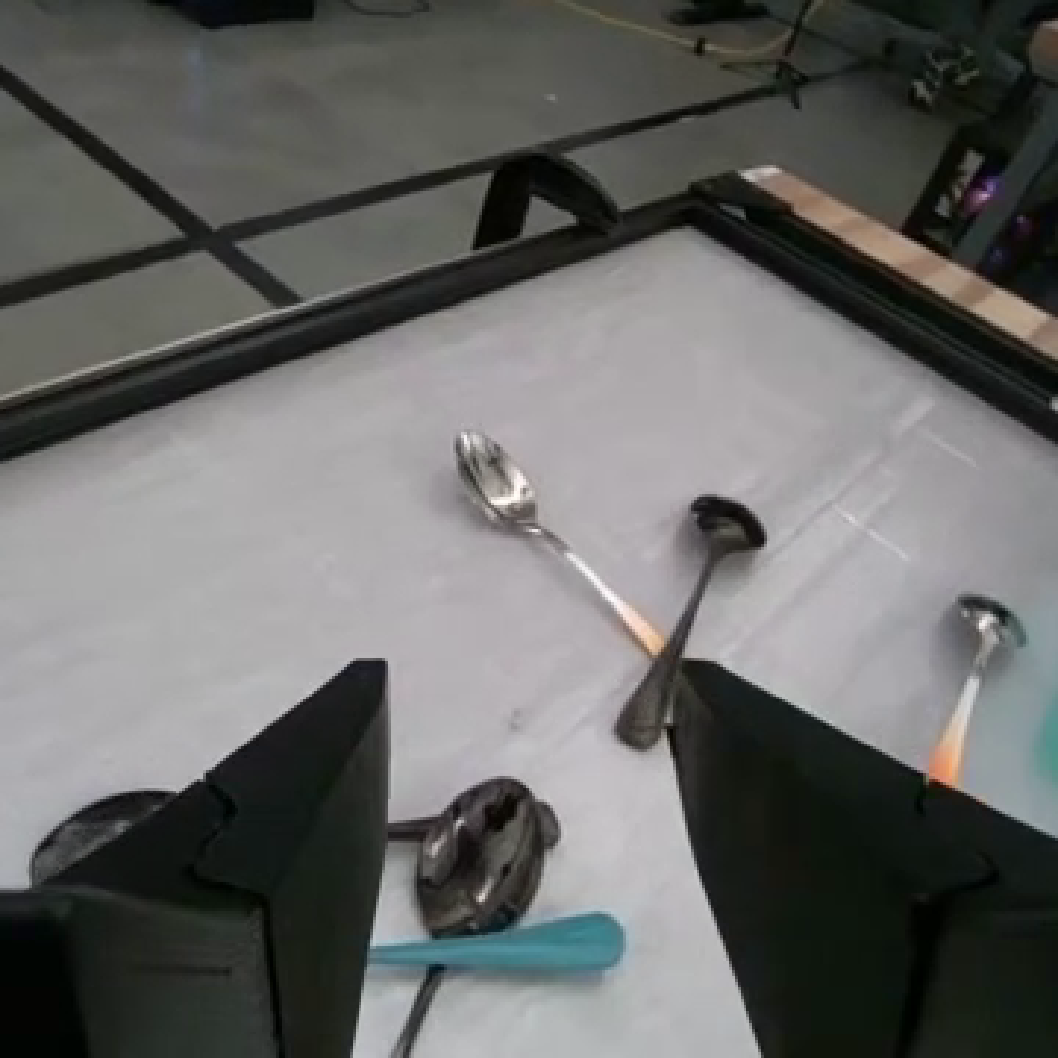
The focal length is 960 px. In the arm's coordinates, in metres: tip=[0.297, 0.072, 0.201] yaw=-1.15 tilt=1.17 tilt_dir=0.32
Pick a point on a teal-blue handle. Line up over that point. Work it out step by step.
Teal-blue handle: at (568, 944)
Spot straight below the gripper: below the image
Gap right in the image ≈ 0.073 m
Gap up in the image ≈ 0.061 m
Image right, in the arm's axes = (cos(yaw), sin(yaw)) = (cos(-1.15), sin(-1.15)) = (0.408, -0.913)
Image up, in the arm's axes = (-sin(yaw), cos(yaw)) = (0.913, 0.408)
Move = gap right × image right + gap up × image up = 0.073 × (0.408, -0.913) + 0.061 × (0.913, 0.408) = (0.085, -0.042) m
Target = tip + move = (0.297, 0.072) + (0.085, -0.042) = (0.382, 0.030) m
Length of the move = √(0.085² + (-0.042)²) = 0.095 m
Lined up before moving (within 0.02 m)? 0.095 ≥ 0.02, so no
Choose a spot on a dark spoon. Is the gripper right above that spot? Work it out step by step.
Dark spoon: at (724, 518)
Spot straight below the gripper: below the image
Gap right in the image ≈ 0.170 m
Gap up in the image ≈ 0.275 m
Image right, in the arm's axes = (cos(yaw), sin(yaw)) = (cos(-1.15), sin(-1.15)) = (0.408, -0.913)
Image up, in the arm's axes = (-sin(yaw), cos(yaw)) = (0.913, 0.408)
Move = gap right × image right + gap up × image up = 0.170 × (0.408, -0.913) + 0.275 × (0.913, 0.408) = (0.320, -0.043) m
Target = tip + move = (0.297, 0.072) + (0.320, -0.043) = (0.617, 0.029) m
Length of the move = √(0.320² + (-0.043)²) = 0.323 m
Lined up (within 0.02 m)? 0.323 ≥ 0.02, so no
